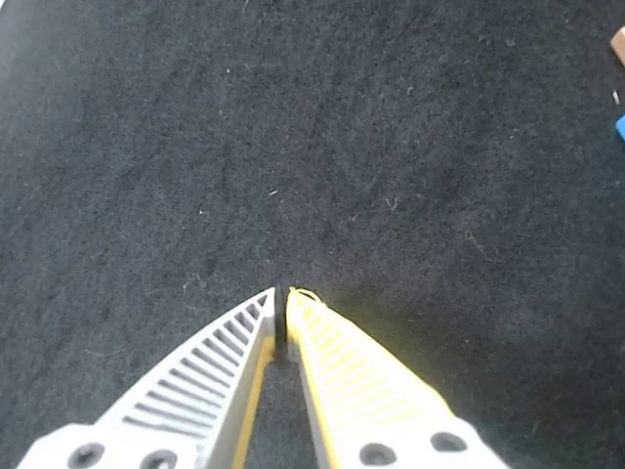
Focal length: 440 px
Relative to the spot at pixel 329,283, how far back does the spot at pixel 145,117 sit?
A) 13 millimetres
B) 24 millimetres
B) 24 millimetres
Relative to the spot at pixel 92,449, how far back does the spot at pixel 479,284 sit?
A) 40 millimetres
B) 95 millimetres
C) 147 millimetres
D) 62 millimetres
D) 62 millimetres
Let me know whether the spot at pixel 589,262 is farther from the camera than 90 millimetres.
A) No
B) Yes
B) Yes
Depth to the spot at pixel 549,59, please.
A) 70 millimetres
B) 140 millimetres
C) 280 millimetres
B) 140 millimetres
